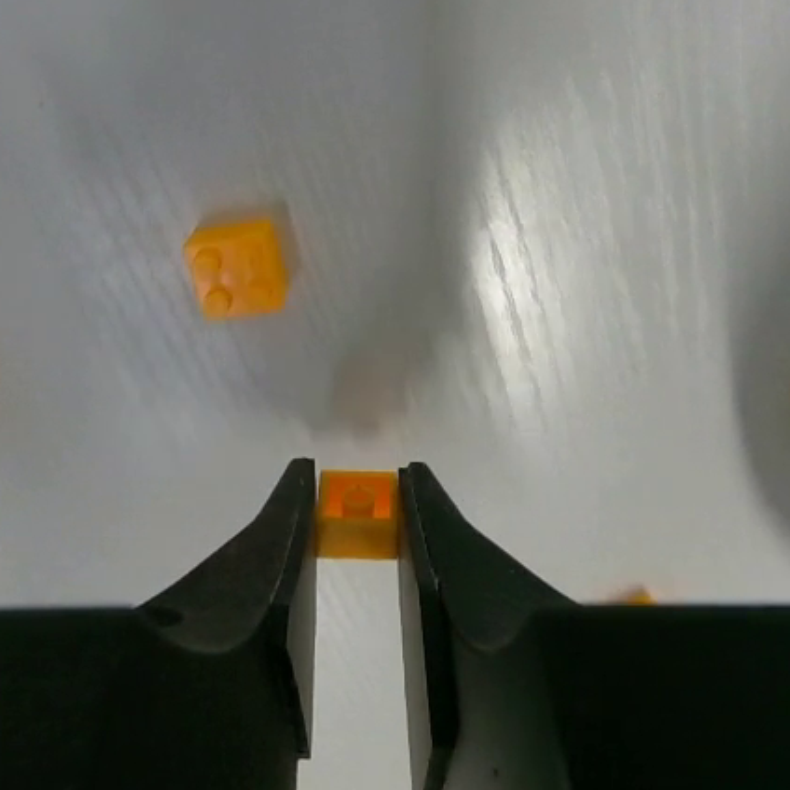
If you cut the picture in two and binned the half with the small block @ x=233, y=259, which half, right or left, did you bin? left
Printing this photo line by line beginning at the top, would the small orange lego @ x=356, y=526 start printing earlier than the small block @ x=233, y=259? no
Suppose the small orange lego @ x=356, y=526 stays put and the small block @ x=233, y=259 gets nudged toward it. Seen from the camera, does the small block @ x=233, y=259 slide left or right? right
